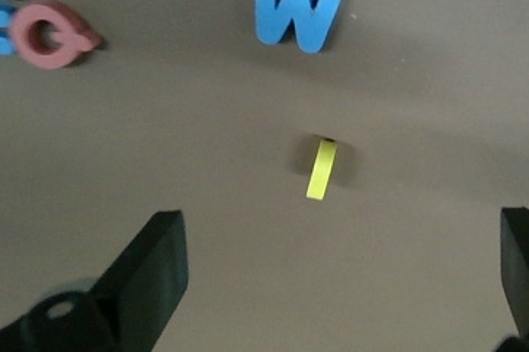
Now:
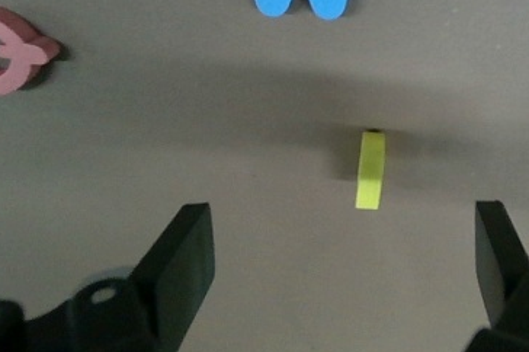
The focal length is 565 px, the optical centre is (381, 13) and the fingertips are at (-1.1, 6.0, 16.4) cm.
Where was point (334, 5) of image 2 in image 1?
[314, 43]
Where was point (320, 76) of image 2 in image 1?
[295, 92]
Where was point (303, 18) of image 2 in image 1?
[289, 48]
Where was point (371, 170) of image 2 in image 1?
[322, 169]
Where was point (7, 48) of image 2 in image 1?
[61, 35]
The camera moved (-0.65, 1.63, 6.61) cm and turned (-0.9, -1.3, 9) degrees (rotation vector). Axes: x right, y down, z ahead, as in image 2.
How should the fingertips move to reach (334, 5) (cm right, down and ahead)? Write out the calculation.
In image 1: (314, 43)
Lens distortion: small
With the camera's turn undone = (314, 43) rotated by (0.9, 1.3, -9) degrees = (332, 43)
Shift in y = 43 − 5 = 38 px
Pixels from centre = 43 − 13 = 30 px
Depth = (focal length × move down − pixels from centre × move ahead) ÷ shift = (565 × 1.63 − 30 × 6.61) ÷ 38 = (920.95 − 198.3) ÷ 38 = 722.65 ÷ 38 = 19.0 cm
Right of the camera = (x − centre x) × depth ÷ focal length = (334 − 381) × 19.0 ÷ 565 = -1.6 cm
Down from the camera = (y − centre y) × depth ÷ focal length = (5 − 13) × 19.0 ÷ 565 = -0.3 cm
From the fingertips = (right, down, depth) − fingertips = (-1.6, -0.3, 19.0) − (-1.1, 6.0, 16.4) = (-0.5, -6.3, 2.6) cm
Would the fingertips close on that exact spot? no
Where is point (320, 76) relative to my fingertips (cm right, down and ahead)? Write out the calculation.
In image 1: (295, 92)
Lens distortion: small
With the camera's turn undone = (295, 92) rotated by (0.9, 1.3, -9) degrees = (321, 94)
Shift in y = 94 − 76 = 18 px
Pixels from centre = 94 − 13 = 81 px
Depth = (focal length × move down − pixels from centre × move ahead) ÷ shift = (565 × 1.63 − 81 × 6.61) ÷ 18 = (920.95 − 535.41) ÷ 18 = 385.54 ÷ 18 = 21.4 cm
Right of the camera = (x − centre x) × depth ÷ focal length = (320 − 381) × 21.4 ÷ 565 = -2.3 cm
Down from the camera = (y − centre y) × depth ÷ focal length = (76 − 13) × 21.4 ÷ 565 = 2.4 cm
From the fingertips = (right, down, depth) − fingertips = (-2.3, 2.4, 21.4) − (-1.1, 6.0, 16.4) = (-1.2, -3.6, 5.0) cm
Would the fingertips close on that exact spot? no
